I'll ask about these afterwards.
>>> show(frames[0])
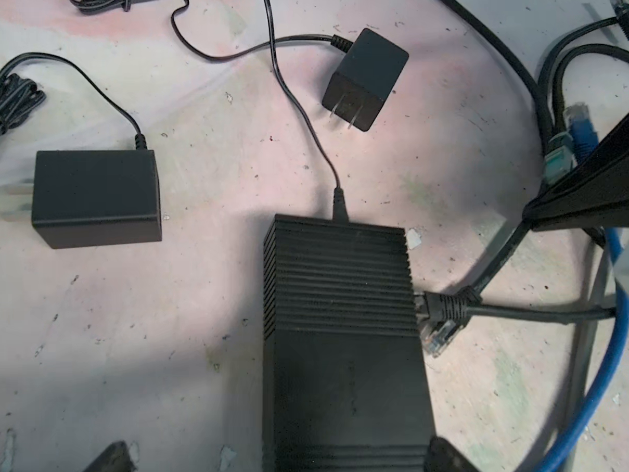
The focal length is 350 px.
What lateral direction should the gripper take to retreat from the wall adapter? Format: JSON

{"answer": "right"}

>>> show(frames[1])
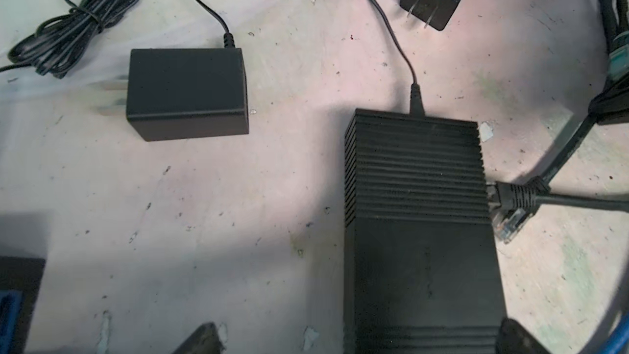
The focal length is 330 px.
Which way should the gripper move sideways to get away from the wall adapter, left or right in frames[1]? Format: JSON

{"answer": "right"}

